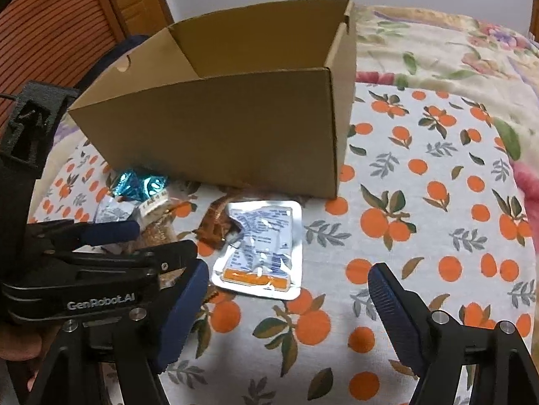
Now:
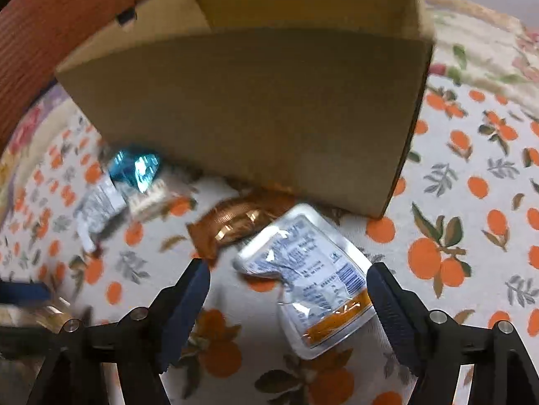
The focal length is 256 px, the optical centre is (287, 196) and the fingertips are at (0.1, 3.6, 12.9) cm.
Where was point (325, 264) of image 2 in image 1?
[295, 233]
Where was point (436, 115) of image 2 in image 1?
[380, 117]
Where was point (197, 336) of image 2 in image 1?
[205, 303]
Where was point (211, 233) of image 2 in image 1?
[213, 225]
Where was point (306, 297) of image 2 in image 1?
[284, 257]
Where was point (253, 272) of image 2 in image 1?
[243, 248]
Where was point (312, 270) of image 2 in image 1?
[286, 238]
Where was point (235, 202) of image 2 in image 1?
[225, 201]
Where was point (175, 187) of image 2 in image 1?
[178, 196]
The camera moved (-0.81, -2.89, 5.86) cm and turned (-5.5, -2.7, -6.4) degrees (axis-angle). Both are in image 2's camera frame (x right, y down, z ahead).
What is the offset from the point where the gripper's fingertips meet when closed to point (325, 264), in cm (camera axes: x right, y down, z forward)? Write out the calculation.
Same point in image 1: (295, 233)
Lens distortion: small
Corrected for the turn = (295, 233) rotated by (5.5, 2.7, 6.4) degrees = (304, 210)
Parallax in y = 210 - 264 = -54 px
Pixels from centre = 210 - 196 = 14 px
Depth = (focal length * move down - pixels from centre * move ahead) / parallax = (256 * (-2.89) - 14 * 5.86) / (-54) = (-739.84 - 82.04) / (-54) = -821.88 / (-54) = 15.2 cm
Right of the camera ≈ 2.3 cm
Down from the camera ≈ 4.2 cm
From the fingertips = (right, down, depth) - fingertips = (2.3, 4.2, 15.2) - (0.1, 3.6, 12.9) = (2.2, 0.6, 2.3) cm
Would closing now pinch that exact spot? no
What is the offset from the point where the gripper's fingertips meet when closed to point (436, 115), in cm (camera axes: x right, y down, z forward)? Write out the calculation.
Same point in image 1: (380, 117)
Lens distortion: too large to triangulate
Depth by eye ≈ 20.8 cm
Right of the camera ≈ 14.3 cm
Down from the camera ≈ -7.7 cm
From the fingertips = (right, down, depth) - fingertips = (14.3, -7.7, 20.8) - (0.1, 3.6, 12.9) = (14.2, -11.3, 7.9) cm
Would closing now pinch that exact spot? no
